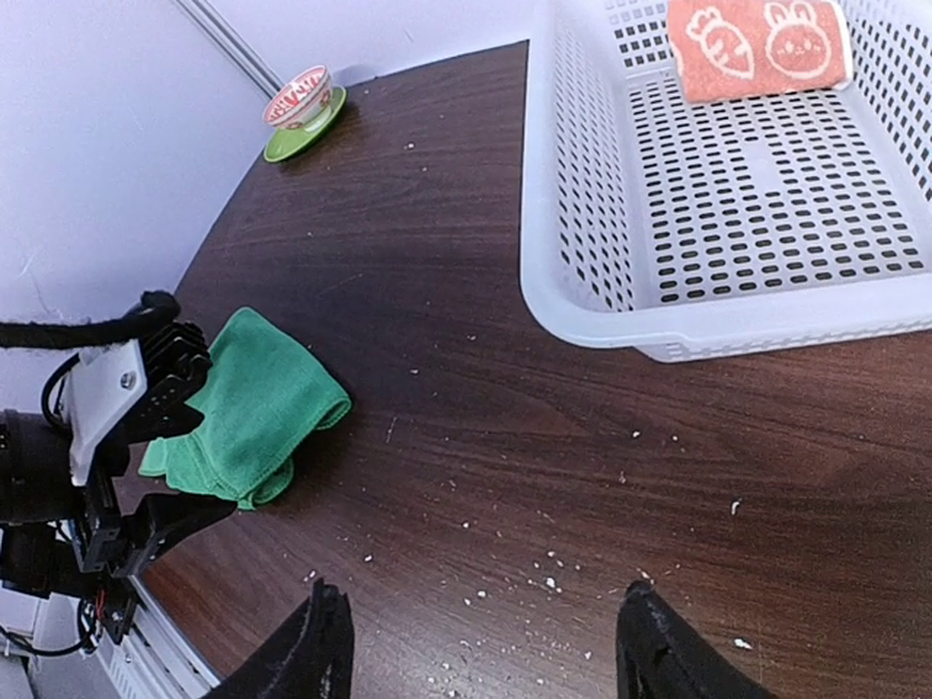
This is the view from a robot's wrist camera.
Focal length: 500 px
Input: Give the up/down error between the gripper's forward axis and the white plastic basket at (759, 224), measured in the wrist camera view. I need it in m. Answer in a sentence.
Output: In gripper coordinates, the vertical delta from the gripper's pointing axis to the white plastic basket is 0.050 m up.
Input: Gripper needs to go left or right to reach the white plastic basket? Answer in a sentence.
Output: With respect to the fingers, the white plastic basket is located on the right.
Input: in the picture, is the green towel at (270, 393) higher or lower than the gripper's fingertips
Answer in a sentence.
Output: In the picture, the green towel at (270, 393) appears higher than the gripper's fingertips.
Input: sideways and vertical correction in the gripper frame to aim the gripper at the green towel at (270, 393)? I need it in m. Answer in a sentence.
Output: Aligning the claw with the green towel at (270, 393) in gripper coordinates takes 0.161 m left and 0.092 m down.
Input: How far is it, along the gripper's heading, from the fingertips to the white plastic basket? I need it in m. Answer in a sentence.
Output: The forward distance from the fingertips along the gripper's pointing direction to the white plastic basket is 0.211 m.
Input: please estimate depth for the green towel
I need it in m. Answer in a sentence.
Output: Relative to the camera, the green towel sits at a depth of 0.362 m.
